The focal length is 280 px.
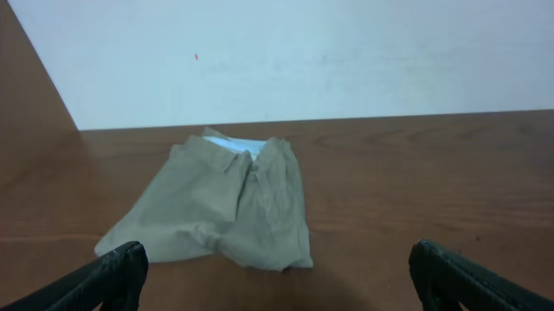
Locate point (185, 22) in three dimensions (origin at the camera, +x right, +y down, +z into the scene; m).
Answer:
(-0.192, -0.275, 0.575)

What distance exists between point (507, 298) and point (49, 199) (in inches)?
25.20

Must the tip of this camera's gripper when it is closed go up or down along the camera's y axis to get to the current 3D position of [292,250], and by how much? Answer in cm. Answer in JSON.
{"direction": "down", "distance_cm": 8.1}

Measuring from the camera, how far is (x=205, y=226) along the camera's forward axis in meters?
0.349

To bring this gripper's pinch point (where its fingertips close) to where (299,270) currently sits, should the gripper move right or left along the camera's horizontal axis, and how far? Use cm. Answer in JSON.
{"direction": "right", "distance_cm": 2.7}

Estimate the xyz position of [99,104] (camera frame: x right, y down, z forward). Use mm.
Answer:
(-435, -126, 677)

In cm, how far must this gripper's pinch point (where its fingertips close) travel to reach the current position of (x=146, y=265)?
4.6

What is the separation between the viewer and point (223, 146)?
1.687 feet

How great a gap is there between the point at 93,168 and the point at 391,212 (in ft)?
1.884

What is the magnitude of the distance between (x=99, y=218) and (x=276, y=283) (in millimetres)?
315

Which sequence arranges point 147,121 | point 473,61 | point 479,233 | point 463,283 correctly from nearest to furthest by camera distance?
point 463,283
point 479,233
point 473,61
point 147,121

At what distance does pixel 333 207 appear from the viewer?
0.446 metres

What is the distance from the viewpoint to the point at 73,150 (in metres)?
0.637

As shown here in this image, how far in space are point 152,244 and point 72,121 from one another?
1.738ft

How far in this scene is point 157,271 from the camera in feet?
1.212

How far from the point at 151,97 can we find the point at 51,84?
22.8 centimetres

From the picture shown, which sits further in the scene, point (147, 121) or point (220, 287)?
point (147, 121)

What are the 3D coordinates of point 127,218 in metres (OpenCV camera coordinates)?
(-0.212, 0.087, 0.391)

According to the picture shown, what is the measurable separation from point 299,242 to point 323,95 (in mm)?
403

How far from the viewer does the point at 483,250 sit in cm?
36.6

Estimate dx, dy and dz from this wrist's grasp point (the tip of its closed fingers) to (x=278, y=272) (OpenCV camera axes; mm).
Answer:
(0, 116, 264)

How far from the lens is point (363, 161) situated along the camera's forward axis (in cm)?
53.9

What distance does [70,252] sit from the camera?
1.321 ft

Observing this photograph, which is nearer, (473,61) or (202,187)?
(202,187)

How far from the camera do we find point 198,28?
0.580 meters

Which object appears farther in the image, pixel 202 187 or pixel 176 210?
pixel 202 187

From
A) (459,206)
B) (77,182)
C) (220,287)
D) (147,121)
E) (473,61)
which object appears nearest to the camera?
(220,287)
